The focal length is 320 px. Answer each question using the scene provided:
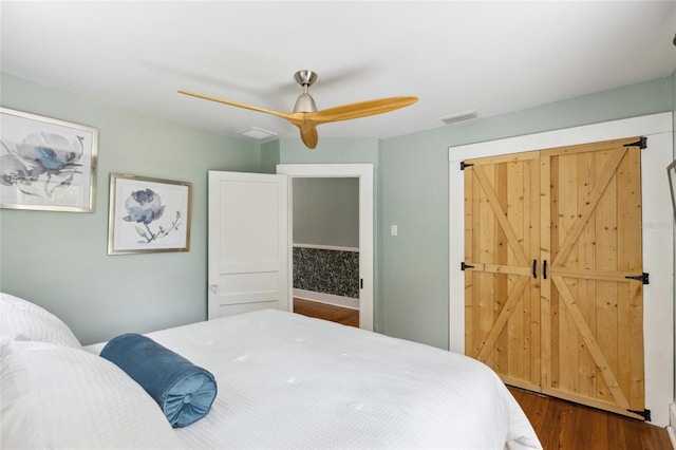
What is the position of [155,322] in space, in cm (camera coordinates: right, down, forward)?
(-166, 89, 295)

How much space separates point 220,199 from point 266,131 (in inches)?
33.2

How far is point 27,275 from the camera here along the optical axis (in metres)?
2.25

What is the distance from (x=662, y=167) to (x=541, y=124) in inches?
32.9

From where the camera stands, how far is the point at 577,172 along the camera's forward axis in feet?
8.23

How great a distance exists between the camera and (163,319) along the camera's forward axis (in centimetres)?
300

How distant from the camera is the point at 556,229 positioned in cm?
261

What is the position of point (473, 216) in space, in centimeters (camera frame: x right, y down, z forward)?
(127, -8, 302)

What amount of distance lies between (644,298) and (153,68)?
3628mm

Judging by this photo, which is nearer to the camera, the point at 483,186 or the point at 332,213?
the point at 483,186

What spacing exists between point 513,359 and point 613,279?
1014 mm

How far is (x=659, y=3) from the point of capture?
1474mm

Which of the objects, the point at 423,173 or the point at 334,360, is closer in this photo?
the point at 334,360

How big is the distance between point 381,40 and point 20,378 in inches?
78.4

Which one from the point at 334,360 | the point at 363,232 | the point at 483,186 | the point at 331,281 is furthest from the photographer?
the point at 331,281

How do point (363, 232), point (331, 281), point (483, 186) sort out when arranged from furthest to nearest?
point (331, 281) → point (363, 232) → point (483, 186)

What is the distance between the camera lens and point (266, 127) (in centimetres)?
324

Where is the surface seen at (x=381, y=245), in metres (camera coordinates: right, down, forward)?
(0.50, 0.23, 3.66)

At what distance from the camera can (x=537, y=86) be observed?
2305mm

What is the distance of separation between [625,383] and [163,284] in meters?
3.78

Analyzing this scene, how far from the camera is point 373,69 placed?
6.73 feet

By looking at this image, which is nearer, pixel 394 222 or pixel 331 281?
pixel 394 222

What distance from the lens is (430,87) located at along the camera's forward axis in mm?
2332
